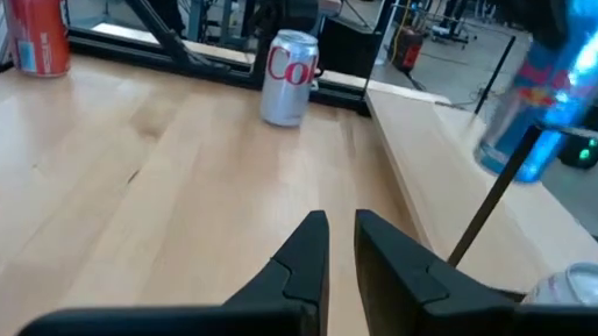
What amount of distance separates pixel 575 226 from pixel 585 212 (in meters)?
2.455

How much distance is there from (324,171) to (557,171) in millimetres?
2974

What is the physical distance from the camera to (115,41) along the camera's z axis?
636 mm

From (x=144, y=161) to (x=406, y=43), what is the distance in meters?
3.577

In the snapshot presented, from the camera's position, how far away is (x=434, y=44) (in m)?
4.661

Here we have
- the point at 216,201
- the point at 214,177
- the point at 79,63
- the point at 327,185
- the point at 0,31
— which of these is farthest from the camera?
the point at 79,63

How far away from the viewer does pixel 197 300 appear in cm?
27.7

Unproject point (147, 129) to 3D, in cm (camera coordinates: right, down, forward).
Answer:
(-18.3, -4.6, 45.6)

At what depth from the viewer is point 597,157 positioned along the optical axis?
284.8 centimetres

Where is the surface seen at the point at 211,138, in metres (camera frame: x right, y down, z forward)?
(-0.109, -0.036, 0.473)

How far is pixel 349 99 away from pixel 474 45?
4.599 meters

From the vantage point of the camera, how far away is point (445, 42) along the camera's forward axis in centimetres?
460.4

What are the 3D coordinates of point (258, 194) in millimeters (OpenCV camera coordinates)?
(-42, 28, 397)

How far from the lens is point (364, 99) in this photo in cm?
61.6

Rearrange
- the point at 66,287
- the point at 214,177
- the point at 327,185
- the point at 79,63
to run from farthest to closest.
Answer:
1. the point at 79,63
2. the point at 327,185
3. the point at 214,177
4. the point at 66,287

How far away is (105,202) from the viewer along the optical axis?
339mm

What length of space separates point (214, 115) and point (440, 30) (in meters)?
4.656

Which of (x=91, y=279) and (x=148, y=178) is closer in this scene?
(x=91, y=279)

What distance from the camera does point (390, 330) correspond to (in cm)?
7.6

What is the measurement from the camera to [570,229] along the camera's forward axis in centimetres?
39.3

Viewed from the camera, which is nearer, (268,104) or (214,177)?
(214,177)

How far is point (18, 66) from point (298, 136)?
38.2 cm

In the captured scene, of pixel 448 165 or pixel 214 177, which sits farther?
pixel 448 165
